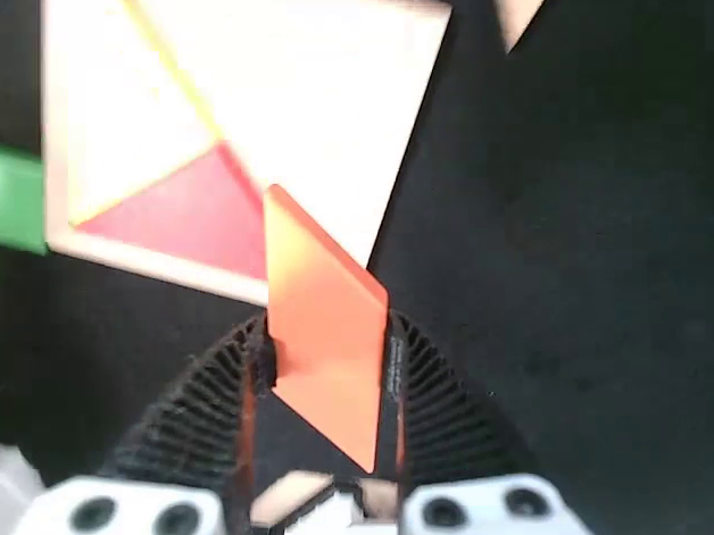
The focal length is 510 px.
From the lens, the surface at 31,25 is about 17 cm away.
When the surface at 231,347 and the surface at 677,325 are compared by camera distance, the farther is the surface at 677,325.
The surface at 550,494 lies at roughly 8 cm from the camera.
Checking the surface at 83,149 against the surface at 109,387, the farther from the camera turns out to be the surface at 109,387.
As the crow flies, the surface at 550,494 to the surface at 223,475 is 5 cm.
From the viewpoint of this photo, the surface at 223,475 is 8 cm away.
